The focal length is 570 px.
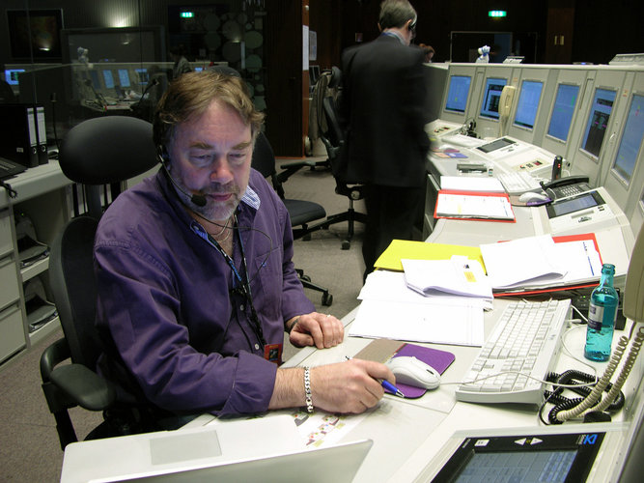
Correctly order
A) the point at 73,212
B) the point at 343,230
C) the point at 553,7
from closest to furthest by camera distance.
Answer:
the point at 73,212 → the point at 343,230 → the point at 553,7

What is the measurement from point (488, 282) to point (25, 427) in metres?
1.76

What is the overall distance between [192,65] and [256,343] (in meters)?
4.45

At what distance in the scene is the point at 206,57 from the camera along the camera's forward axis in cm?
646

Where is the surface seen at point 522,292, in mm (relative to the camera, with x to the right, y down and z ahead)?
(519, 131, 1462)

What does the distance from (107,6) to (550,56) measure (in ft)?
23.6

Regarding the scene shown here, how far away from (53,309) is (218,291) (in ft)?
6.63

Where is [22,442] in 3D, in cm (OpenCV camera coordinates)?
(-107, 72, 203)

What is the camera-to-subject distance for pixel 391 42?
2637mm

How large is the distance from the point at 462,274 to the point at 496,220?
2.21ft

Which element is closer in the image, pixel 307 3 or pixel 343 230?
pixel 343 230

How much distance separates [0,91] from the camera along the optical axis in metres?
3.05

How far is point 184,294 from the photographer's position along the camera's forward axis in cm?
112

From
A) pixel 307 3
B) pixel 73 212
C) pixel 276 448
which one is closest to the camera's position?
pixel 276 448

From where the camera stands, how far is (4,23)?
3230 millimetres

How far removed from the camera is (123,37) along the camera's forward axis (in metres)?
4.63

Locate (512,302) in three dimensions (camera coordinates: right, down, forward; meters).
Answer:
(0.48, 0.16, 1.43)

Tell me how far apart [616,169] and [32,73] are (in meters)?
3.06

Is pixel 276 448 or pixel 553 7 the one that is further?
pixel 553 7

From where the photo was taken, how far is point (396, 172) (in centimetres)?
273

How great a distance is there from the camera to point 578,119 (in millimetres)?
2582

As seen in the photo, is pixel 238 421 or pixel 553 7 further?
pixel 553 7

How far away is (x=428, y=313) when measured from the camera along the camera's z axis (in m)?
1.36
